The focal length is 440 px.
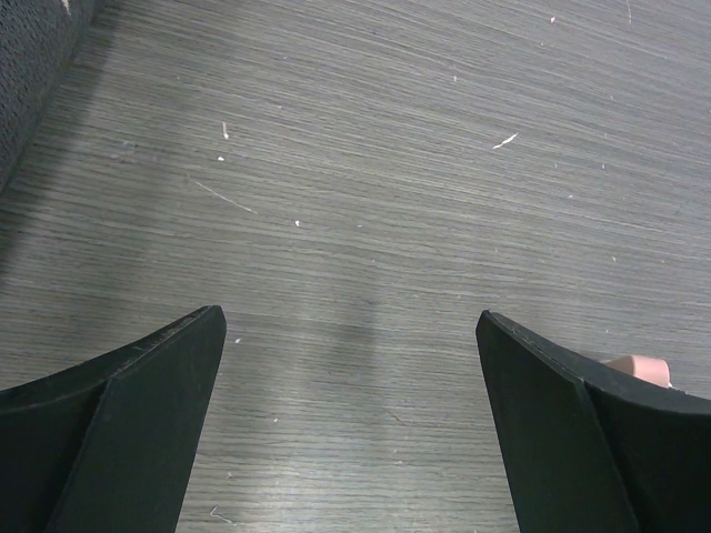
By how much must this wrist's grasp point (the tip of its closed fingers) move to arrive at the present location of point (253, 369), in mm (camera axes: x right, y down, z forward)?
(-51, 36, 77)

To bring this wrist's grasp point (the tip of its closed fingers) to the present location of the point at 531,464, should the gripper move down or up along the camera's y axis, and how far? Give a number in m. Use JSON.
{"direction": "down", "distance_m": 0.031}

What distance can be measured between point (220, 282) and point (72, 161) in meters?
0.098

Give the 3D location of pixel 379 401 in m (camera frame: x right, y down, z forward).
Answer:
(0.013, 0.074, 0.241)

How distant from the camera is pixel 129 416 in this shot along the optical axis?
87mm

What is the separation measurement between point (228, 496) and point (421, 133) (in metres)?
0.237

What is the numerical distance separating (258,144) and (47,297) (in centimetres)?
13.3

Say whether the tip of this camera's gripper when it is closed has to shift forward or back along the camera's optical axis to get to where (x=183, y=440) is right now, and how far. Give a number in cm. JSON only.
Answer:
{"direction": "back", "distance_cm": 3.4}

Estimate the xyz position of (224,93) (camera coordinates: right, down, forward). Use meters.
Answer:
(-0.076, -0.102, 0.253)

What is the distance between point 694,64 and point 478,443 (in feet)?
1.230

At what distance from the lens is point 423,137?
28.4cm

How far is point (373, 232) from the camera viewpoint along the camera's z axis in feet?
0.854

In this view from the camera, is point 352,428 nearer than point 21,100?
No

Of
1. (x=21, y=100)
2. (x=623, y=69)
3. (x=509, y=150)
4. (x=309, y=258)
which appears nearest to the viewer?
(x=21, y=100)

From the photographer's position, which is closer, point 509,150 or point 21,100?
point 21,100

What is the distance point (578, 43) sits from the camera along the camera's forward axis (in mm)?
340

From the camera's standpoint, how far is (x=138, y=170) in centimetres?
23.1

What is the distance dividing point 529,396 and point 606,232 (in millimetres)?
252

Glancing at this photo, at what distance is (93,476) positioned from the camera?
7.6 cm

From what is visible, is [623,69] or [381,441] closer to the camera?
[381,441]

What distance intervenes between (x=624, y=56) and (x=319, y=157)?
27.9 cm

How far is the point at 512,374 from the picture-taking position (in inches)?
4.57

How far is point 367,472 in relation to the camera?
0.231 m

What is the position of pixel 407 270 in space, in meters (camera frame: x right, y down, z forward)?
(0.031, 0.001, 0.261)

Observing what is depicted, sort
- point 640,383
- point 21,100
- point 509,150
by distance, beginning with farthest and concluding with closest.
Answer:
1. point 509,150
2. point 21,100
3. point 640,383

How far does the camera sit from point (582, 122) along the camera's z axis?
0.325 m

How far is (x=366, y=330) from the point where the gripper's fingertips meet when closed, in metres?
0.099
